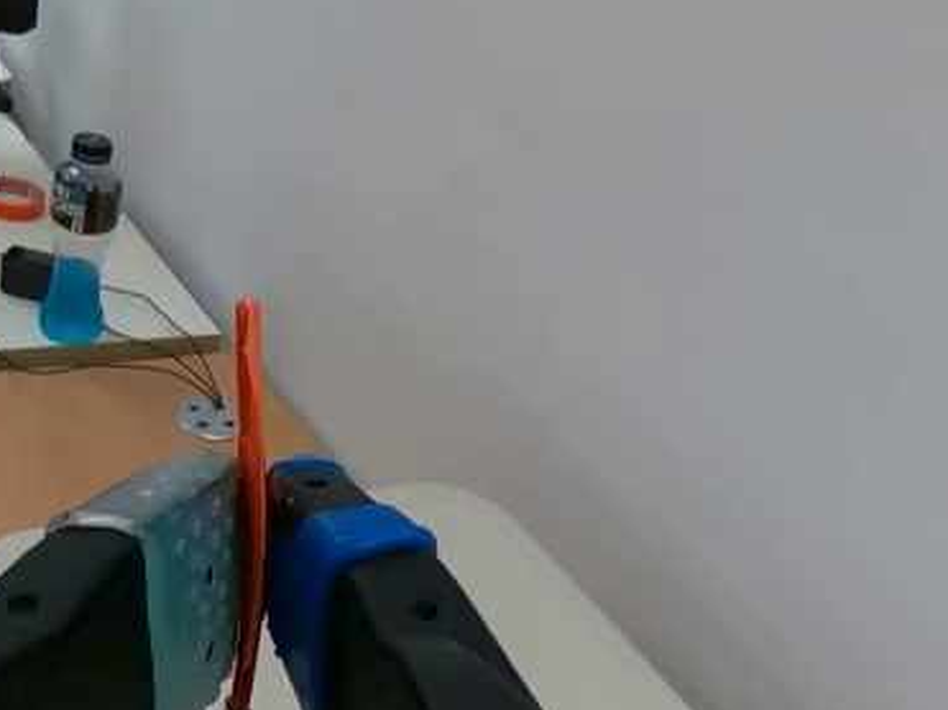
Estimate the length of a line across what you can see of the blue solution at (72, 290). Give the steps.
True size ≈ 8.9 cm
Endpoints: (72, 259), (72, 343)
Size in the image = 343 - 259 = 84 px
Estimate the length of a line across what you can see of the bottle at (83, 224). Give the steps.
True size ≈ 22.2 cm
Endpoints: (70, 344), (93, 133)
Size in the image = sqrt((93 - 70)^2 + (344 - 133)^2) = 212 px
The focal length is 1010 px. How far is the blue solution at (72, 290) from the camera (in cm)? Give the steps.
Distance = focal length * true size / size in the image = 1010 * 8.9 / 84 = 107.0 cm
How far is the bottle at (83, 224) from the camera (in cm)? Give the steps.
Distance = focal length * true size / size in the image = 1010 * 22.2 / 212 = 105.8 cm
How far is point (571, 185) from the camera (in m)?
0.76
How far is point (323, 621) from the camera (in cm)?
10.3
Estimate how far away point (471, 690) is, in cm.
7.7
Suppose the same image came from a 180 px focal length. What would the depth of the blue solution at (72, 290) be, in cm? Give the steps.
Distance = focal length * true size / size in the image = 180 * 8.9 / 84 = 19.1 cm
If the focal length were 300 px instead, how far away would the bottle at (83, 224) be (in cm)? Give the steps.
Distance = focal length * true size / size in the image = 300 * 22.2 / 212 = 31.4 cm
